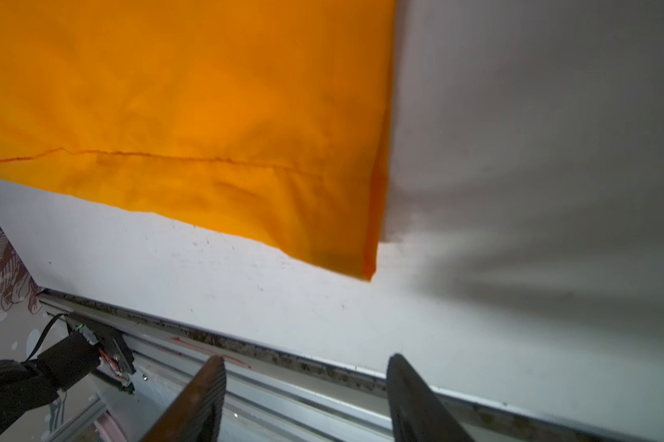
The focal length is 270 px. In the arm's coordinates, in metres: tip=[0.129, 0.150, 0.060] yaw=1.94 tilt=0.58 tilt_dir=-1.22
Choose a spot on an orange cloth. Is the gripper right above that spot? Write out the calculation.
Orange cloth: at (190, 101)
Where the gripper would land: (356, 287)
Error right in the picture ≈ -0.084 m
Error up in the picture ≈ 0.077 m
Picture right, in the arm's axes = (cos(yaw), sin(yaw)) = (cos(1.94), sin(1.94)) = (-0.361, 0.933)
Picture up, in the arm's axes = (-sin(yaw), cos(yaw)) = (-0.933, -0.361)
Move = error right × picture right + error up × picture up = -0.084 × (-0.361, 0.933) + 0.077 × (-0.933, -0.361) = (-0.042, -0.106) m
Goal = tip + move = (0.129, 0.150) + (-0.042, -0.106) = (0.087, 0.044) m
Distance to move = √((-0.042)² + (-0.106)²) = 0.114 m
Lined up (within 0.02 m)? 0.114 ≥ 0.02, so no
